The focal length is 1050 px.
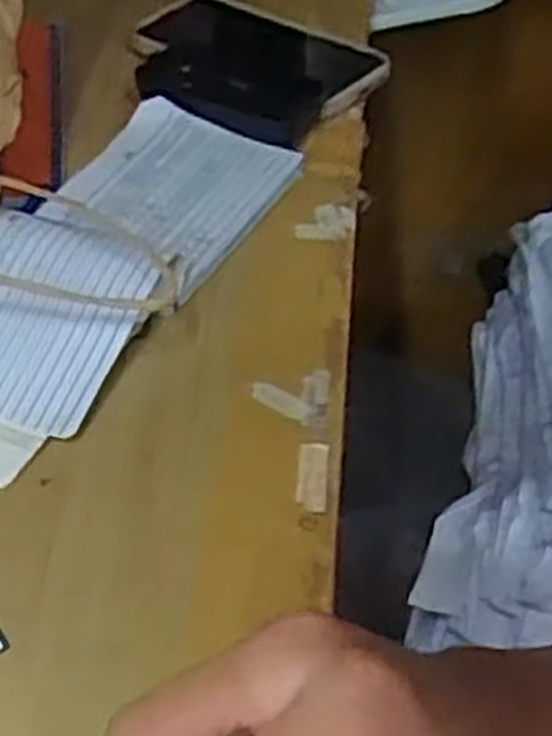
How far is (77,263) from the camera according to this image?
1.619ft

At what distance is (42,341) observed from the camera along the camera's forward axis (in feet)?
1.54

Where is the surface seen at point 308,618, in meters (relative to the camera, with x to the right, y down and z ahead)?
(0.007, 0.054, 0.223)

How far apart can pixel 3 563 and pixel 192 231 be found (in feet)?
0.75

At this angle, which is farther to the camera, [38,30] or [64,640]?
[38,30]

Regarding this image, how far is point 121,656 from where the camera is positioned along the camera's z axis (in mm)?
373

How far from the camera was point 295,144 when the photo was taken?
0.62 meters

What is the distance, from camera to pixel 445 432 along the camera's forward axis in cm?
116.1

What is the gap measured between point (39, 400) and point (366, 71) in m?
0.34

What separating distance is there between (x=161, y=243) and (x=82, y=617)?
0.771 feet

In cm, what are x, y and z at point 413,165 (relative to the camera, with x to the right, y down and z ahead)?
(13.9, -20.6, 116.4)

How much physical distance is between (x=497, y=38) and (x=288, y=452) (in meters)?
0.67

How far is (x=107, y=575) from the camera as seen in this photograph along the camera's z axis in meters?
0.40

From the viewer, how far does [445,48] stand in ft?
3.28

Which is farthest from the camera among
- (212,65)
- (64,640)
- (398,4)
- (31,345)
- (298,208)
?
(398,4)

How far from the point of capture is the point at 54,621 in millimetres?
379

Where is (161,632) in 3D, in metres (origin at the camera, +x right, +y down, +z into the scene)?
(-0.042, 0.099, 0.382)

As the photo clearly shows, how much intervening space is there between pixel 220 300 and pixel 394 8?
1.343 feet

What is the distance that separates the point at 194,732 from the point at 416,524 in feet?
2.81

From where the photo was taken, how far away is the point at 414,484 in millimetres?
1086

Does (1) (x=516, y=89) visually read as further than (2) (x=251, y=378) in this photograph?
Yes

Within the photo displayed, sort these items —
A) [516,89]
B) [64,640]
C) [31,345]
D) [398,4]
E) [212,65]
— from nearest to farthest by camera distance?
[64,640] < [31,345] < [212,65] < [398,4] < [516,89]

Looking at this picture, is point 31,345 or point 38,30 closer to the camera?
point 31,345
